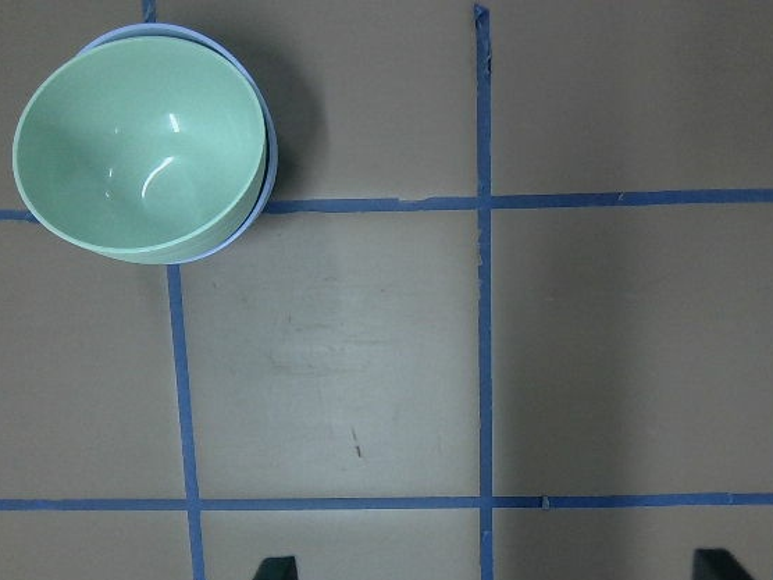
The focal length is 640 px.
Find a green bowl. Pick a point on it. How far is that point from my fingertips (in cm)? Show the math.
Where the fingertips would meet: pixel (490, 567), depth: about 16.0 cm
Green bowl: pixel (141, 138), depth: about 46.4 cm
Ahead = object depth - fingertip depth = 46.4 - 16.0 = 30.4 cm
Right of the fingertips: about -22.8 cm
Down from the fingertips: about -20.0 cm
Total distance = sqrt(ahead^2 + right^2 + down^2) = sqrt(30.4^2 + (-22.8)^2 + (-20.0)^2) = 42.9 cm
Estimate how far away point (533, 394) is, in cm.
50.8
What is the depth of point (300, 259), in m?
0.495
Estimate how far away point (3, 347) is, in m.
0.512
